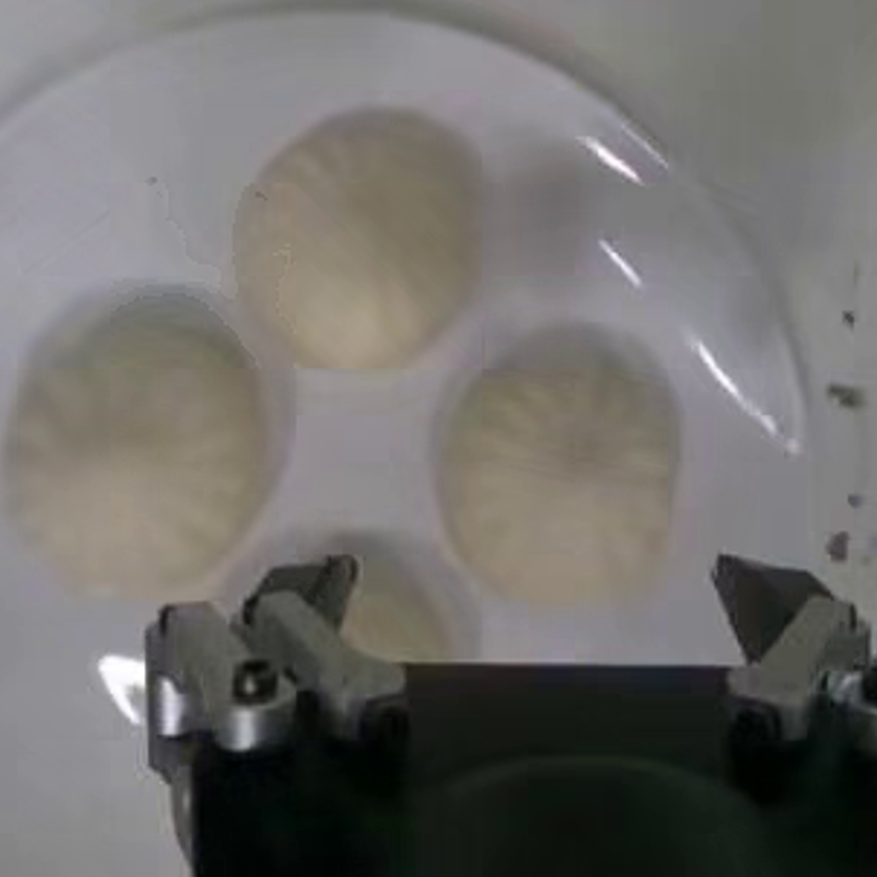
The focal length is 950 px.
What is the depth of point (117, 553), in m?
0.304
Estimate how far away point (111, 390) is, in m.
0.306
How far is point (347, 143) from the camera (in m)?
0.319
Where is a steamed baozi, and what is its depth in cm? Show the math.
Location: (358, 239)
Edges: (357, 111), (357, 367)
Size in pixels = 367 - 111 = 256 px
Physical size: about 8.6 cm
Distance from the camera = focal length * physical size / size in pixels = 950 * 8.6 / 256 = 31.9 cm
